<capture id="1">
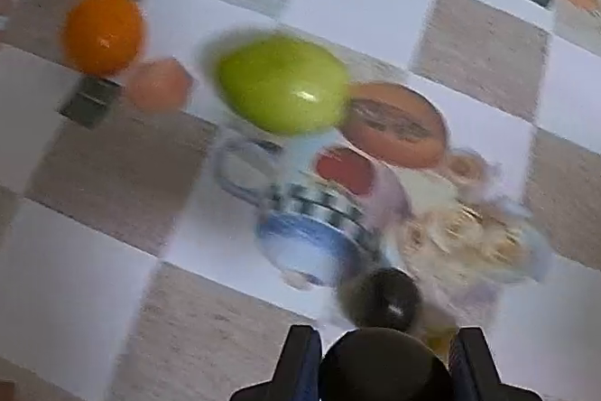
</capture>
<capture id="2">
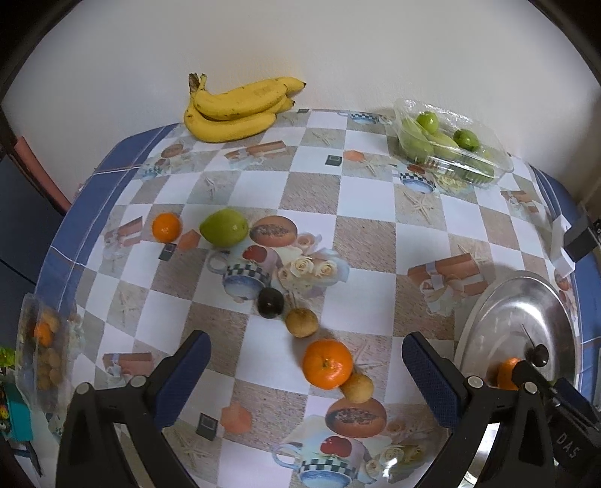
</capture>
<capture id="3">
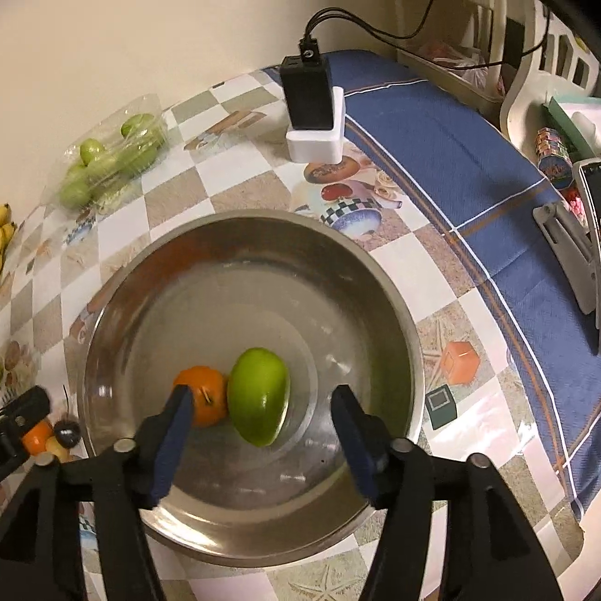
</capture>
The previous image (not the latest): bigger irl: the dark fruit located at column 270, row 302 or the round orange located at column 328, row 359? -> the round orange
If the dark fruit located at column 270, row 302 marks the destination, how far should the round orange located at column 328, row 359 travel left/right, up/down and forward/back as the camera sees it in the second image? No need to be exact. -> 47 mm to the left, 37 mm up, 37 mm forward
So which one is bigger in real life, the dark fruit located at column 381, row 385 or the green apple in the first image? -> the green apple
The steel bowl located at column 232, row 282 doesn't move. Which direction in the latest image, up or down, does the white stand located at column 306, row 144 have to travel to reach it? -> down
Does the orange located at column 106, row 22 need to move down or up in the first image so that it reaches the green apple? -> down
